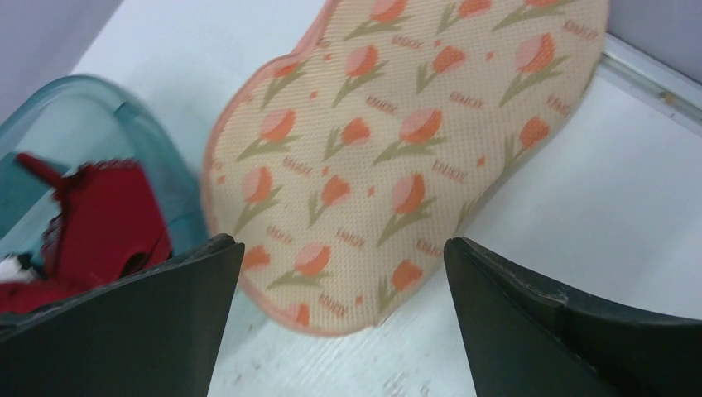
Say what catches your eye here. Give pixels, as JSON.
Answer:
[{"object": "flat tulip-printed mesh laundry bag", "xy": [397, 157]}]

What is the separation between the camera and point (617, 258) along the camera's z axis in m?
0.224

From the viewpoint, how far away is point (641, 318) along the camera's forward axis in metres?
0.060

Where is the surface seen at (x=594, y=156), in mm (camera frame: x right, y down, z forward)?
(163, -27, 236)

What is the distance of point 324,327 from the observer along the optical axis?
0.245 metres

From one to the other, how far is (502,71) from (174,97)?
0.300m

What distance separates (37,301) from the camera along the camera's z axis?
28.3 cm

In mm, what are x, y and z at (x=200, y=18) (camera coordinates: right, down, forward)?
(-149, -181, 360)

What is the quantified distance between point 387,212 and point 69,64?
433 millimetres

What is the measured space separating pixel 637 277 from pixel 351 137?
20.3 cm

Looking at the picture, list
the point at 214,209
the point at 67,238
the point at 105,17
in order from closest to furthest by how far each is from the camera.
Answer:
1. the point at 214,209
2. the point at 67,238
3. the point at 105,17

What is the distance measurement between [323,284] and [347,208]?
5.5 centimetres

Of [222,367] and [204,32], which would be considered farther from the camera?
[204,32]

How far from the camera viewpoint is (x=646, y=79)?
23.4cm

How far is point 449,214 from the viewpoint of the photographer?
9.10 inches

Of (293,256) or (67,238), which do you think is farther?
(67,238)

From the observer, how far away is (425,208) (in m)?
0.234

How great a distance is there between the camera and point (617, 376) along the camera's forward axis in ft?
0.192
